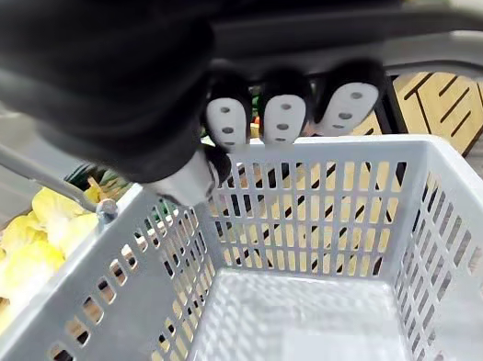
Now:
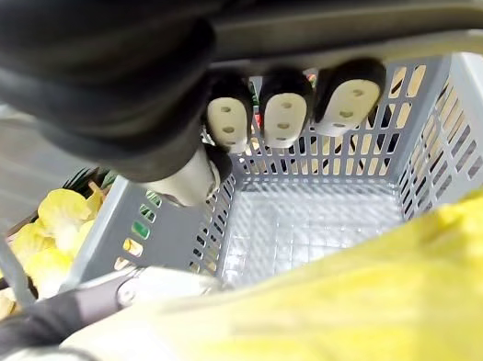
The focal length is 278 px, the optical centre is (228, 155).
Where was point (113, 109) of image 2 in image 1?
on the gripper
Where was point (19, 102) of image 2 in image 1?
on the gripper
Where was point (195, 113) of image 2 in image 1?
on the gripper
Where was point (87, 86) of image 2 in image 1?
on the gripper
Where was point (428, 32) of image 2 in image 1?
on the gripper
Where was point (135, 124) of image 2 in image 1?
on the gripper
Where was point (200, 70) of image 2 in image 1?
on the gripper
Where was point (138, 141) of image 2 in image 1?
on the gripper
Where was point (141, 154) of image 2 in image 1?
on the gripper
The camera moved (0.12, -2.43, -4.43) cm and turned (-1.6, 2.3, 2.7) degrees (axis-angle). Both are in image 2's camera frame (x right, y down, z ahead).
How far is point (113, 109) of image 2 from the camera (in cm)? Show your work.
Same point in image 1: it moves with the camera, so can't triangulate
Depth by eye ≈ 5.5 cm
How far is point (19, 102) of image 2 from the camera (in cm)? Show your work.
Same point in image 1: it moves with the camera, so can't triangulate
Depth by eye ≈ 5.4 cm
